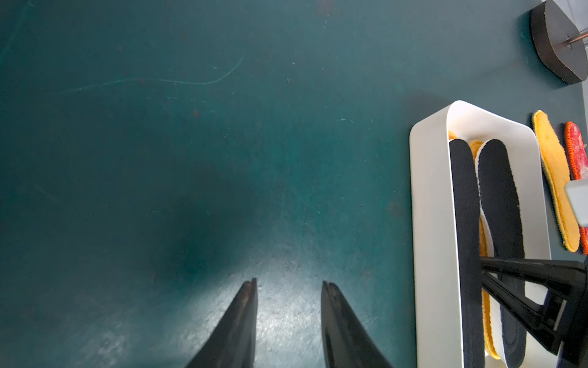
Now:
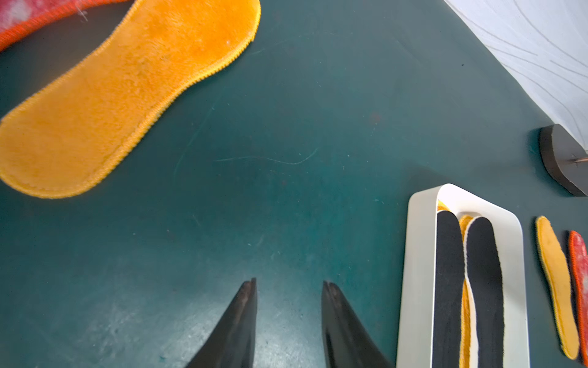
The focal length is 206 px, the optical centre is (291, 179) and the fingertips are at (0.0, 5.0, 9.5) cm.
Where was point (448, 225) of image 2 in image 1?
[460, 157]
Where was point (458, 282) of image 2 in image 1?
[474, 218]
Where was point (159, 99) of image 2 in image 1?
out of view
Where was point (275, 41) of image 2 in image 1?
out of view
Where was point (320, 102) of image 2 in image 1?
out of view
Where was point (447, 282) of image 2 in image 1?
[463, 220]
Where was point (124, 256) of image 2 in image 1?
out of view
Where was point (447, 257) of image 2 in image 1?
[461, 195]
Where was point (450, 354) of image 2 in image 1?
[473, 294]
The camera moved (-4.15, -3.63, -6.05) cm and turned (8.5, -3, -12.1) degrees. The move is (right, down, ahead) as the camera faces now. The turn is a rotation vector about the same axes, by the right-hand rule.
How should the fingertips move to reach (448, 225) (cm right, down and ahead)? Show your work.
In image 1: (460, 157)
Lens distortion: small, but non-square pixels can throw off triangulation
Depth by eye ≈ 24.8 cm
Right of the camera ≈ 18.9 cm
Down from the camera ≈ 5.3 cm
Offset = (right, down, depth) - fingertips = (18.9, 5.3, 24.8) - (0.0, 5.0, 9.5) = (18.9, 0.3, 15.3) cm
Between the fingers? no
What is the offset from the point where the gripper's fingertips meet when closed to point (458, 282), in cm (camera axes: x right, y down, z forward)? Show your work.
In image 1: (474, 218)
Lens distortion: small, but non-square pixels can throw off triangulation
Depth by eye ≈ 24.3 cm
Right of the camera ≈ 19.8 cm
Down from the camera ≈ 11.4 cm
Offset = (right, down, depth) - fingertips = (19.8, 11.4, 24.3) - (0.0, 5.0, 9.5) = (19.8, 6.4, 14.8) cm
Between the fingers? no
